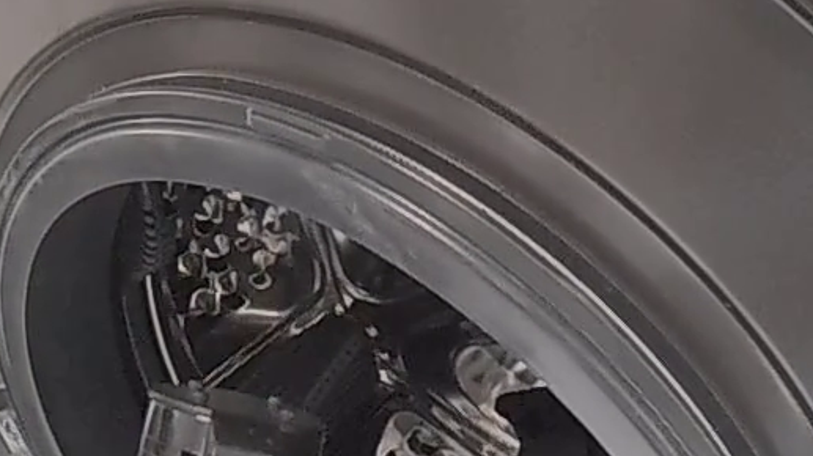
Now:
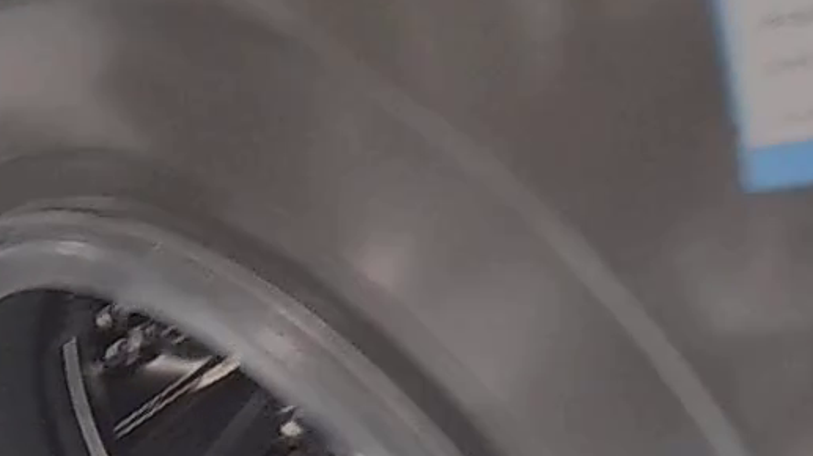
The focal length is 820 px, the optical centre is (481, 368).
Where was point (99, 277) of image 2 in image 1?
[189, 163]
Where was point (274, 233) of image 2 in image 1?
[408, 71]
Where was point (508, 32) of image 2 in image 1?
out of view
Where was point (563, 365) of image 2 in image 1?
out of view
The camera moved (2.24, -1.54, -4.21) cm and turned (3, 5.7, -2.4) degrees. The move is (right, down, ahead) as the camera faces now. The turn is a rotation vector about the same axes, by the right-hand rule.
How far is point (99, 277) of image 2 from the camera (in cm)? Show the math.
In image 1: (189, 163)
Lens distortion: too large to triangulate
Estimated depth ≈ 21.6 cm
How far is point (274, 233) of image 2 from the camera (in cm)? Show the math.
In image 1: (408, 71)
Lens distortion: too large to triangulate
Estimated depth ≈ 18.4 cm
